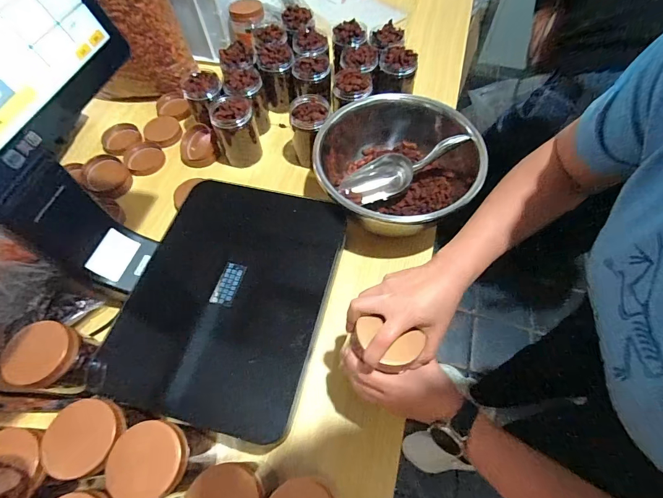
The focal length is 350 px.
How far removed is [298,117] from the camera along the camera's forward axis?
0.655 m

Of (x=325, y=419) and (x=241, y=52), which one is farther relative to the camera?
(x=241, y=52)

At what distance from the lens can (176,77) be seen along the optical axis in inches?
32.44

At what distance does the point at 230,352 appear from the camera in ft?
2.318

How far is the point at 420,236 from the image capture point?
627mm

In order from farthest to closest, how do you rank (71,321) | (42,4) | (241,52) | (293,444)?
(241,52) > (71,321) > (293,444) > (42,4)

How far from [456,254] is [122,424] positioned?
17.13 inches

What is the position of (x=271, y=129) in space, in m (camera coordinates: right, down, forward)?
(-0.137, -0.272, 0.803)

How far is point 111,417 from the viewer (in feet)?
1.362

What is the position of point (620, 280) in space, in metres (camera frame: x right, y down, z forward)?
(0.242, 0.026, 0.295)

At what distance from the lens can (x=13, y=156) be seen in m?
0.335

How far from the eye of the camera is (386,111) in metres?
0.683

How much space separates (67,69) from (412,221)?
0.460 metres

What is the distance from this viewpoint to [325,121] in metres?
0.642

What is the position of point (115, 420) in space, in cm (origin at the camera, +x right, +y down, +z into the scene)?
(-25.1, 20.0, 41.1)

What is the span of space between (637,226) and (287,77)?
2.255ft

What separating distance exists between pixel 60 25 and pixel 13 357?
382 millimetres

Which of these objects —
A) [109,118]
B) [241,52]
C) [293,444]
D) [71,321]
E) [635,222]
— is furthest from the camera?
[109,118]

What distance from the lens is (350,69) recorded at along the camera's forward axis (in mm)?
709

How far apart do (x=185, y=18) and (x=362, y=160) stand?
55.9cm

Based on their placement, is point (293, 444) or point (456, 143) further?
point (456, 143)

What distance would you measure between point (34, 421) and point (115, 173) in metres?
0.450

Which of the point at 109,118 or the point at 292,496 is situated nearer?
the point at 292,496
